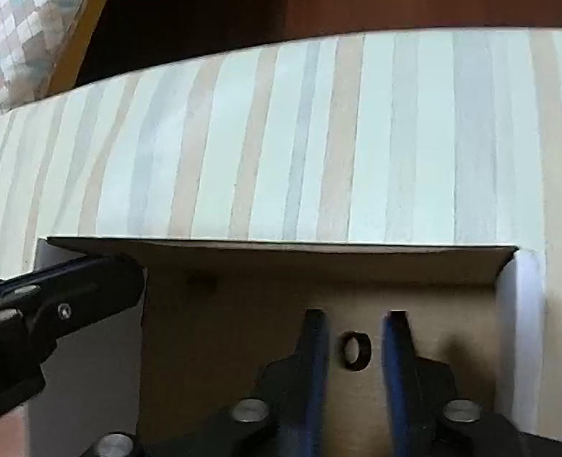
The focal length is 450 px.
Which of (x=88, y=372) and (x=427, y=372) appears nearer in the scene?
(x=427, y=372)

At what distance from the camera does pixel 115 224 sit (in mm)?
248

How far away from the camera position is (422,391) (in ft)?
0.278

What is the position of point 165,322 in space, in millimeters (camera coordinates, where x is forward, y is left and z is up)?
(219, 60, -47)

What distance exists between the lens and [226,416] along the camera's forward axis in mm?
81

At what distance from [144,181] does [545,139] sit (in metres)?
0.208

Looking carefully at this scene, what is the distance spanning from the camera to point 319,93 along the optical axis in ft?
0.705

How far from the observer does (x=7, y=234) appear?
0.995 ft

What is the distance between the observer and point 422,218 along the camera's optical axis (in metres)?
0.180

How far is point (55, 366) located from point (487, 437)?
17.2cm

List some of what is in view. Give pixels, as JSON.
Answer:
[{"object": "ring", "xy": [357, 348]}]

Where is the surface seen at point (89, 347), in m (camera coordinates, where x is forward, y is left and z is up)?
(0.190, 0.091, -0.055)

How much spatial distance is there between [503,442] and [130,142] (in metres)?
0.251

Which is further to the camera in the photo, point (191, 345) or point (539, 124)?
point (191, 345)

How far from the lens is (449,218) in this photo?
0.575ft

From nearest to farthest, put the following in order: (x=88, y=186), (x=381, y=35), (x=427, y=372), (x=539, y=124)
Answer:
(x=427, y=372) → (x=539, y=124) → (x=381, y=35) → (x=88, y=186)

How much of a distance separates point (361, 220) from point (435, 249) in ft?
0.264

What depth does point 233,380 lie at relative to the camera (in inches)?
7.75
